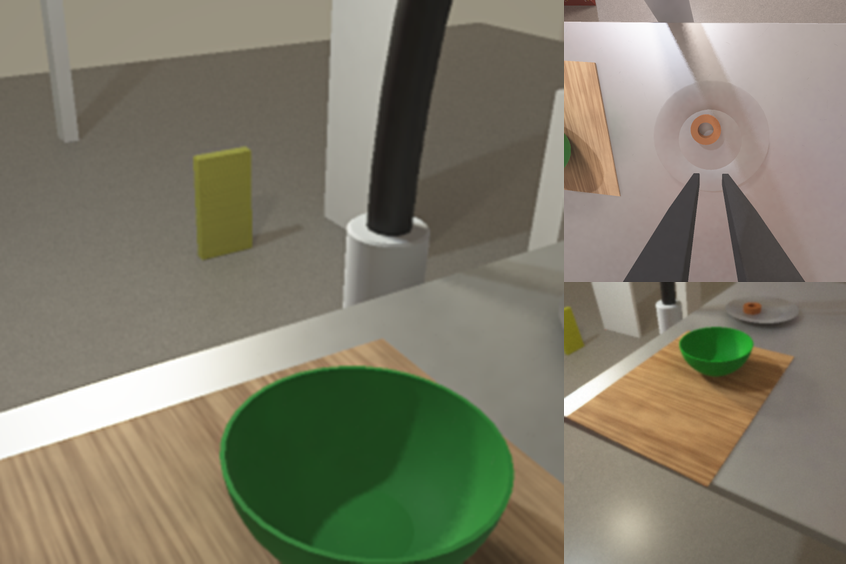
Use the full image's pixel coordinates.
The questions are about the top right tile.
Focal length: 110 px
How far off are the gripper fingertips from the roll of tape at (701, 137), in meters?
The roll of tape at (701, 137) lies roughly 0.108 m from the fingertips.
